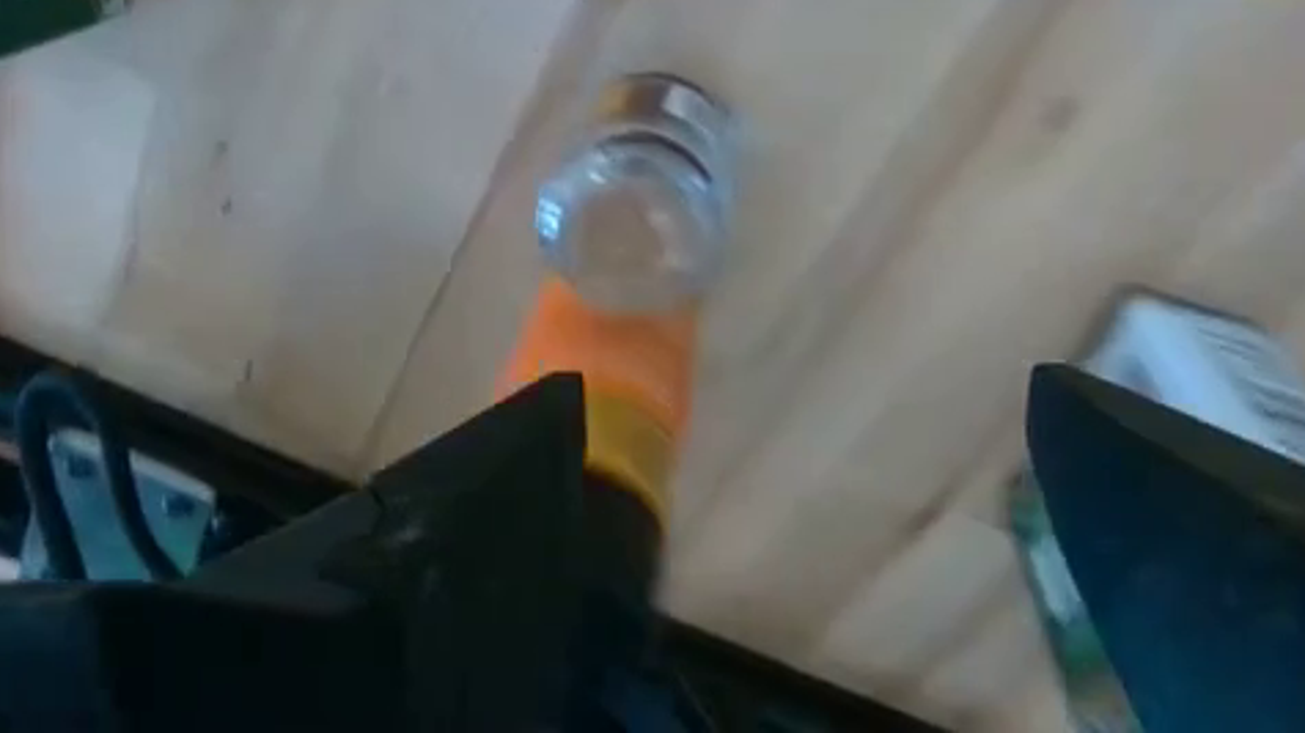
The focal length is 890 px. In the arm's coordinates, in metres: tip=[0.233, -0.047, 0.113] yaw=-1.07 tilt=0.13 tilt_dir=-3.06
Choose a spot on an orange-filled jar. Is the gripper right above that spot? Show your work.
Orange-filled jar: pixel (619, 339)
Where the gripper would land: (790, 88)
Offset right in the picture: about -0.038 m
Offset up in the picture: about -0.044 m
Picture right, in the arm's axes = (cos(yaw), sin(yaw)) = (cos(-1.07), sin(-1.07)) = (0.480, -0.877)
Picture up, in the arm's axes = (-sin(yaw), cos(yaw)) = (0.877, 0.480)
Move = offset right * picture right + offset up * picture up = -0.038 * (0.480, -0.877) + (-0.044) * (0.877, 0.480) = (-0.057, 0.012) m
Goal = tip + move = (0.233, -0.047) + (-0.057, 0.012) = (0.176, -0.035) m
Length of the move = sqrt((-0.057)^2 + 0.012^2) = 0.058 m
Lined up (within 0.02 m)? 0.058 >= 0.02, so no
